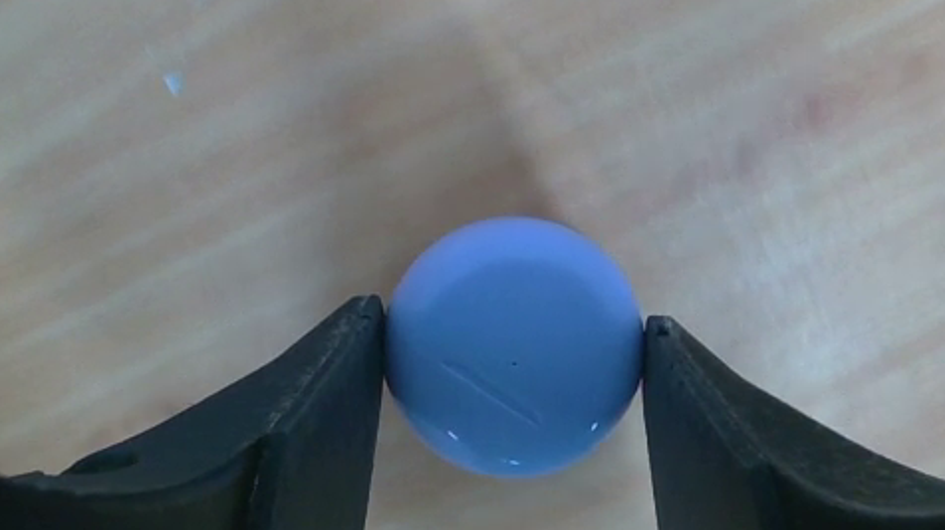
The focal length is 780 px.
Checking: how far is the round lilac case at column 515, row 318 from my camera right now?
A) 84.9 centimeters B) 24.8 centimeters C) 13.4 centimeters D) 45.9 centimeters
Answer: C)
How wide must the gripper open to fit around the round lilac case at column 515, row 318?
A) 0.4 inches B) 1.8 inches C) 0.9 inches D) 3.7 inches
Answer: B)
